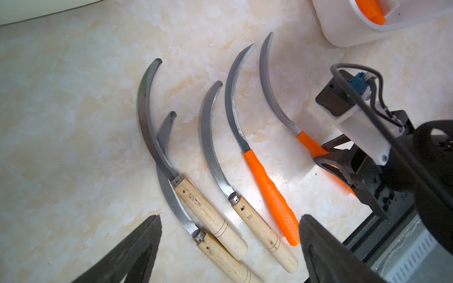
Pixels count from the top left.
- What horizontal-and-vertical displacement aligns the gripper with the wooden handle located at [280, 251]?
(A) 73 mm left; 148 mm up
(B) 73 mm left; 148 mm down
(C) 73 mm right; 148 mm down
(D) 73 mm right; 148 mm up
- (C)
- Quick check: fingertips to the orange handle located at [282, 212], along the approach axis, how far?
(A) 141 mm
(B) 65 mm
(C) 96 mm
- (C)
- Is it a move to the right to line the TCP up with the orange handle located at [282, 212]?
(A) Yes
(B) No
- (A)
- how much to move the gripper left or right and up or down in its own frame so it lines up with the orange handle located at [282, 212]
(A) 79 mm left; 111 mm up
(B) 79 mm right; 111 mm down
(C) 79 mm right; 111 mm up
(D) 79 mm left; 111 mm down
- (B)
